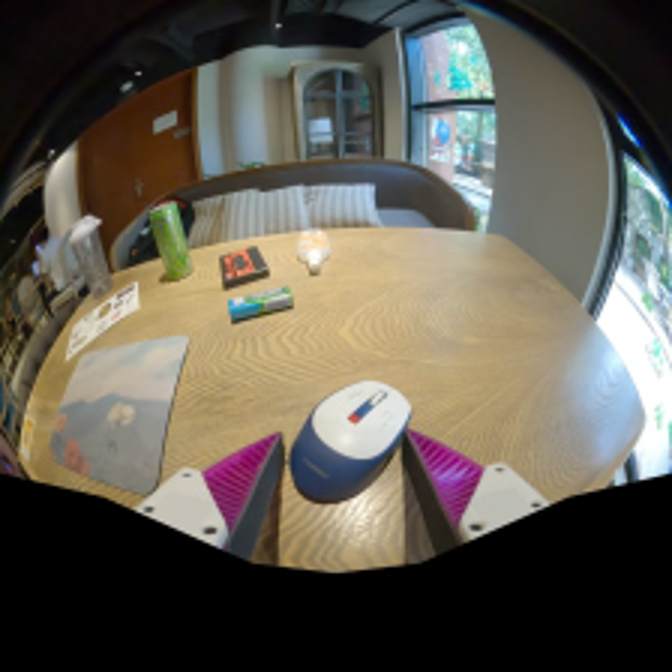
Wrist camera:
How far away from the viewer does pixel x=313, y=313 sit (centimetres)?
33.0
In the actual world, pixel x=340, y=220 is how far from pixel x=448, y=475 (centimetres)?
112.7
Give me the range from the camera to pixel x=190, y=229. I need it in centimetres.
119.4
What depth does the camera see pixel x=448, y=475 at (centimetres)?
9.7
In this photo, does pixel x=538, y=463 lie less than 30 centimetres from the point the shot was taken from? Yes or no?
Yes.
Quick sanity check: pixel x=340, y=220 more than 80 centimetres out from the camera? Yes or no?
Yes.
